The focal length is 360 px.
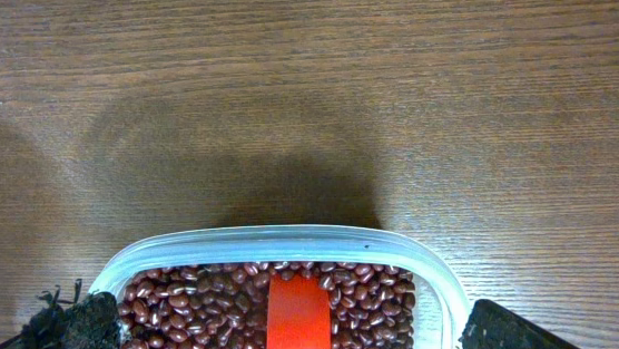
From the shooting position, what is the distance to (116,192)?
0.695 ft

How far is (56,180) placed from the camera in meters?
0.212

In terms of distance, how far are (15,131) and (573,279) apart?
34.2 cm

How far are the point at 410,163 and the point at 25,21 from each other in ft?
0.754

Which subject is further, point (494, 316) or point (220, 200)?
point (220, 200)

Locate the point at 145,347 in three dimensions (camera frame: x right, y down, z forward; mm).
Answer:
(-72, 76, 154)

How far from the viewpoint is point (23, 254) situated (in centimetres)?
22.0

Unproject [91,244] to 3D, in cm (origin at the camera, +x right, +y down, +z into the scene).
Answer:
(-13.5, 4.4, 21.8)

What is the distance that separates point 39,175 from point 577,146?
311 mm

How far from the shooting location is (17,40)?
0.198 meters

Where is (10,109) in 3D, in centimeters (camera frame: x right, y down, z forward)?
(-17.6, -3.8, 20.5)

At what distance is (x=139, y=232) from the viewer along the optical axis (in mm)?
216

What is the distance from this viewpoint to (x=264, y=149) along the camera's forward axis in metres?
0.206

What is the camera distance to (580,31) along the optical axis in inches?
7.55

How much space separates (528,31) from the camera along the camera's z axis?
192mm

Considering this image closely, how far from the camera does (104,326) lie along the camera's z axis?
0.084 metres

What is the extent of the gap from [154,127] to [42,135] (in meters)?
0.069

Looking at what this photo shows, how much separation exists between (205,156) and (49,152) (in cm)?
9.5

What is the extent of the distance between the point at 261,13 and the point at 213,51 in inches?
1.29

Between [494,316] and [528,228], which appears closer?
[494,316]
